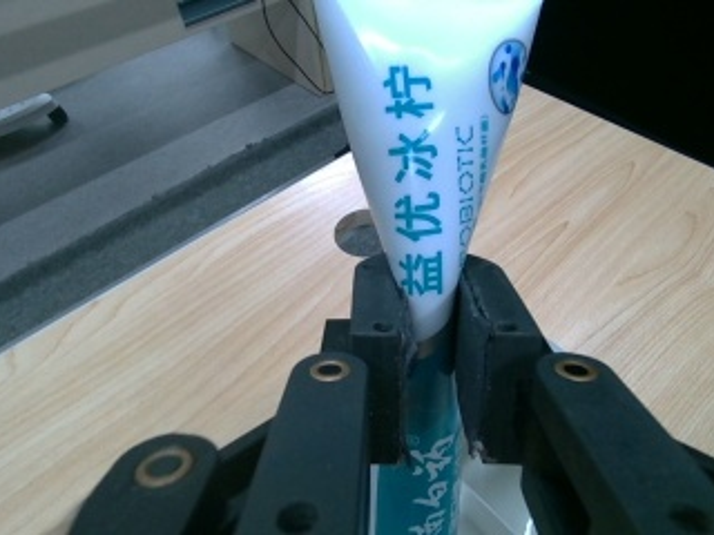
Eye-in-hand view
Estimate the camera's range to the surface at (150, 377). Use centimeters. ~29.9 cm.
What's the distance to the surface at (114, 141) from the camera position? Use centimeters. ~152.1 cm.
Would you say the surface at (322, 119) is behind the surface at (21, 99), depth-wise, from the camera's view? Yes.
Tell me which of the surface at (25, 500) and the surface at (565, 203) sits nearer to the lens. The surface at (25, 500).
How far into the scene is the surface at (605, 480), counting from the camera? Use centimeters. ~5.1 cm.
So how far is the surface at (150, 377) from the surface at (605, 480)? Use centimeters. ~29.5 cm.
